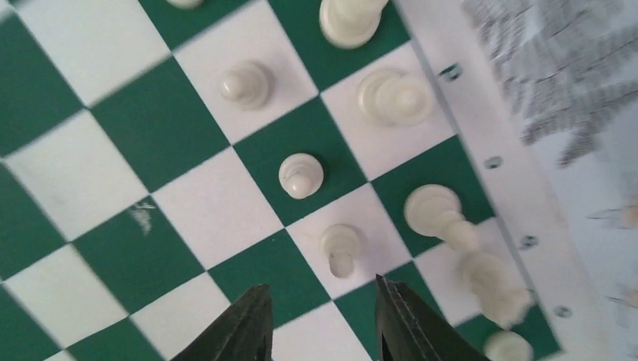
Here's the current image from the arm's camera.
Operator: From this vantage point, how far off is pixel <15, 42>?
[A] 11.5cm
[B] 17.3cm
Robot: [A] 11.5cm
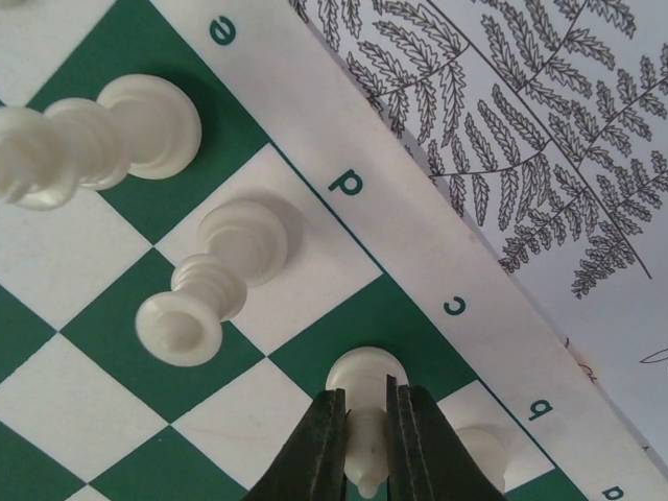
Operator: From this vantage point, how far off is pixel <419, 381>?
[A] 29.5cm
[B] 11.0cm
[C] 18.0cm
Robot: [B] 11.0cm
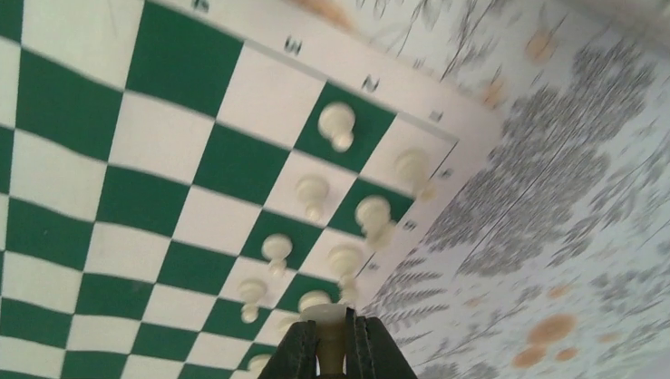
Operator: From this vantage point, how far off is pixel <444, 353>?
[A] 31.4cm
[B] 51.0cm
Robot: [A] 31.4cm
